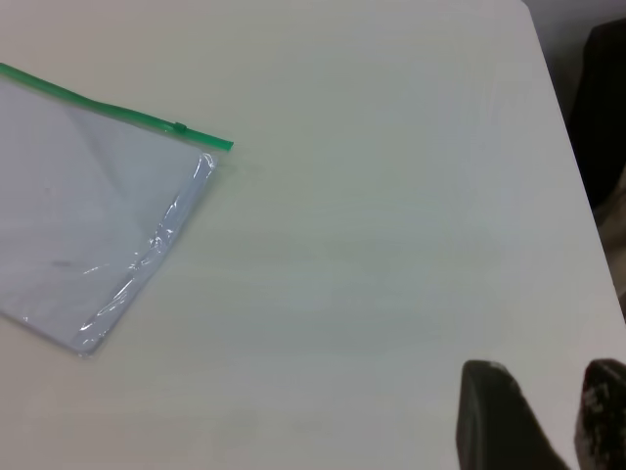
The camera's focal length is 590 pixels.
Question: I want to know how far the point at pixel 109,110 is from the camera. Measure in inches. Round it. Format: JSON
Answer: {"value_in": 25}

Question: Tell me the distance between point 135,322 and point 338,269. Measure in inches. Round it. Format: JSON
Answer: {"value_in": 7}

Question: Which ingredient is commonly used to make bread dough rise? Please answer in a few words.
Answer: Yeast

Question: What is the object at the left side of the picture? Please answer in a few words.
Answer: A clear zip-top plastic bag

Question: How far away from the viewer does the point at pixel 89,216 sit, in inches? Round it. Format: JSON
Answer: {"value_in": 22}

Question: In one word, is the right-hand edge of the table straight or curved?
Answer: Straight

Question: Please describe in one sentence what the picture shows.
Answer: A clear plastic bag with a green zip closure lies on a plain white table, with two dark gripper fingers visible at the lower right.

